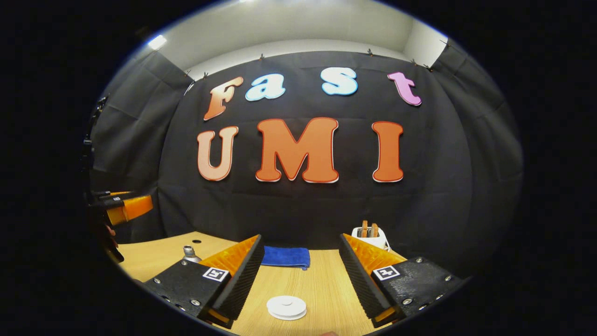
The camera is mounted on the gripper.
What's the front-to-back distance from the spot at pixel (223,255) to the toaster near (371,235), relative to the camera in mm? Just the number.
=> 344
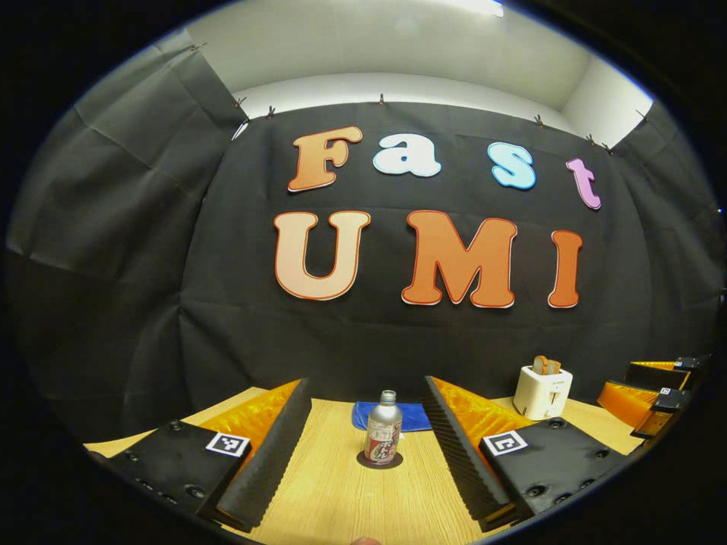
What's the front-to-back distance from the spot at pixel (333,443) to the spot at pixel (555,309), relative to the camera in mm? Just the number.
=> 189
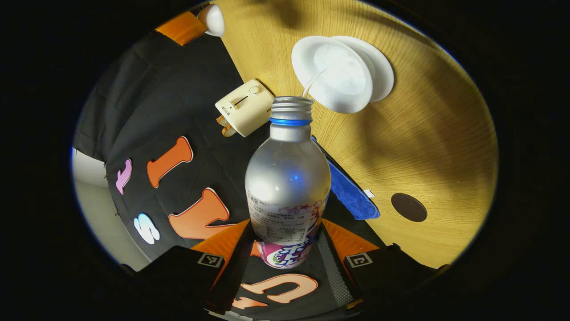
What's the front-to-back distance from the spot at pixel (334,169) to the spot at pixel (173,135), relative to the camera in mm? Just the number.
=> 130
